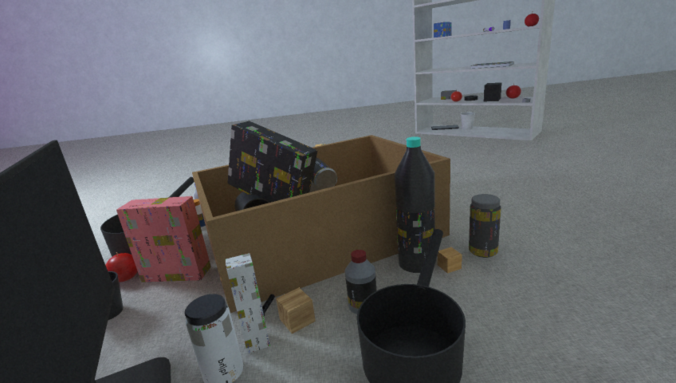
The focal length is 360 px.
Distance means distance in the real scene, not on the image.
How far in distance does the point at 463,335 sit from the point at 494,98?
1.642 meters

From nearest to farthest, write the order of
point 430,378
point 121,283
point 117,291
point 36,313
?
point 36,313 → point 430,378 → point 117,291 → point 121,283

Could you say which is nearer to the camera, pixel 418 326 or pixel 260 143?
pixel 418 326

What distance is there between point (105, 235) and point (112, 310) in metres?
0.258

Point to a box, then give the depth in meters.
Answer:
(269, 163), 0.846 meters

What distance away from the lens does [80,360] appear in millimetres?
492

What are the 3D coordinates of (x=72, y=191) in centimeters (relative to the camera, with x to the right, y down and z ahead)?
(-46.8, 0.1, 63.7)

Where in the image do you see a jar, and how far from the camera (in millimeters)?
(214, 339), 561 millimeters

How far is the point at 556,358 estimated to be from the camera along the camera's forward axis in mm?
587

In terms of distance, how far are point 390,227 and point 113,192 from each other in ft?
4.628

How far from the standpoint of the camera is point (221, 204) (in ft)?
3.586

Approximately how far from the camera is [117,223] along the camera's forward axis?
108.1cm

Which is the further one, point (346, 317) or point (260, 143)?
point (260, 143)

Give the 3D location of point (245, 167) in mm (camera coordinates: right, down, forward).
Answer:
(-227, -60, 888)

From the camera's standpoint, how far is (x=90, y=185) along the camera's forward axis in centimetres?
182.9

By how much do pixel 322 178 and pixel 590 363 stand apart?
713 millimetres

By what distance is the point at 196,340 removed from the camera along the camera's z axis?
560 millimetres

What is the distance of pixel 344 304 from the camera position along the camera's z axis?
767 millimetres

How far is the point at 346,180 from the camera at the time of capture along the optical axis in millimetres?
1254

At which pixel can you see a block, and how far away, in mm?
(450, 259), 821 mm
